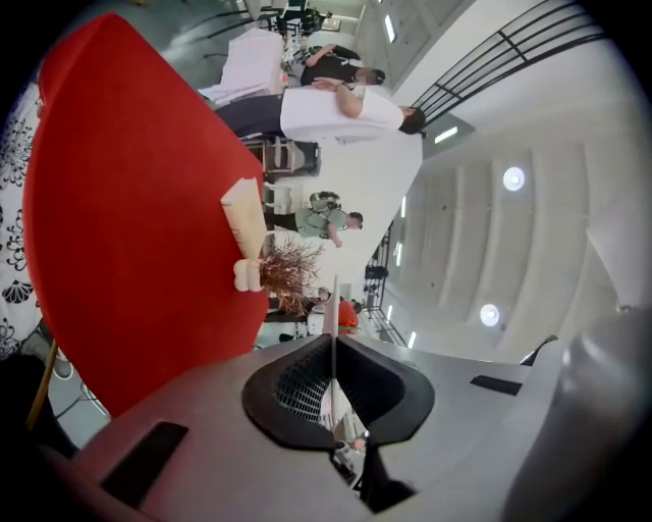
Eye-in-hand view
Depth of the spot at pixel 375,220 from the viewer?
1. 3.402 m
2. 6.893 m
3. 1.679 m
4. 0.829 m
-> 1
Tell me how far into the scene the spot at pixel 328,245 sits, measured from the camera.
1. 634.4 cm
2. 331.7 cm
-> 2
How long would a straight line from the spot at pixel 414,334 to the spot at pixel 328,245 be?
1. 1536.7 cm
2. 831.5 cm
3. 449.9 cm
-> 3
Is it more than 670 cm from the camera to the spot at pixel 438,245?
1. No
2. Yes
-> 1
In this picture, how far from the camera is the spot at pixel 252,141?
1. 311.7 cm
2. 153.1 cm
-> 2
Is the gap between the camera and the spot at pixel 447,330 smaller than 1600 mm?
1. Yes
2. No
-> 2
